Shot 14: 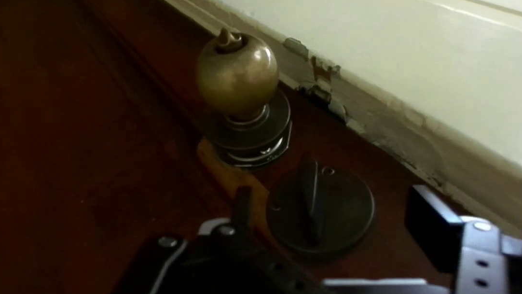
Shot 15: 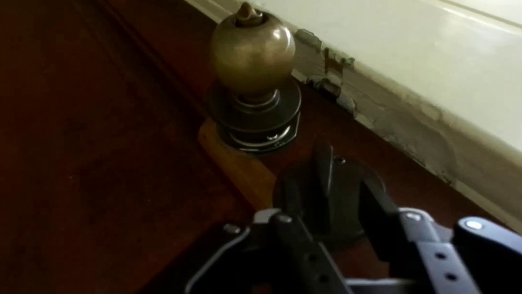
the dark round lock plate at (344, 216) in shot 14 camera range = 20.0 cm
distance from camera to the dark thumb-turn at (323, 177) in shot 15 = 18.4 cm
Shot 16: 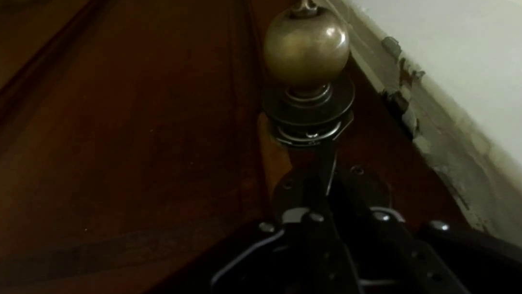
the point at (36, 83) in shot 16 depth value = 44.1 cm
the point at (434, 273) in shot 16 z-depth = 8.9 cm
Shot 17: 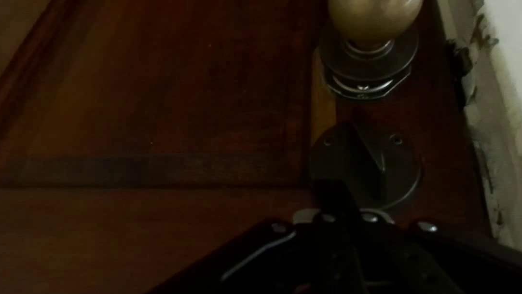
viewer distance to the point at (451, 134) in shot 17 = 21.7 cm
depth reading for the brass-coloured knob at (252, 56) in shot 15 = 20.3 cm
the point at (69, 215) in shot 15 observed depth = 24.1 cm
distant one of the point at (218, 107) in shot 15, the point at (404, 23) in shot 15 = The point at (404, 23) in shot 15
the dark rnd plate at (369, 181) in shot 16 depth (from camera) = 19.3 cm
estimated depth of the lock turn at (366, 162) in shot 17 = 20.4 cm
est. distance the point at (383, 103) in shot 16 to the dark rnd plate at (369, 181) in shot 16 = 10.1 cm
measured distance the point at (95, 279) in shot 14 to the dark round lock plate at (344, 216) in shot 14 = 16.7 cm
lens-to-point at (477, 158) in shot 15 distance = 19.2 cm
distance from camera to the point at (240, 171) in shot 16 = 25.7 cm
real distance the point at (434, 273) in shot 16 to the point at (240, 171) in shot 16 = 17.9 cm
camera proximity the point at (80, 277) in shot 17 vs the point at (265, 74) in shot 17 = The point at (80, 277) in shot 17
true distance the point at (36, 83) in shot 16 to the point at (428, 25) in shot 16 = 43.6 cm
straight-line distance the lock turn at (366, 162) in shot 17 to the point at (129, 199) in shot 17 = 15.3 cm
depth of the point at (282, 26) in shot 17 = 32.4 cm
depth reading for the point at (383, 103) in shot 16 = 27.2 cm
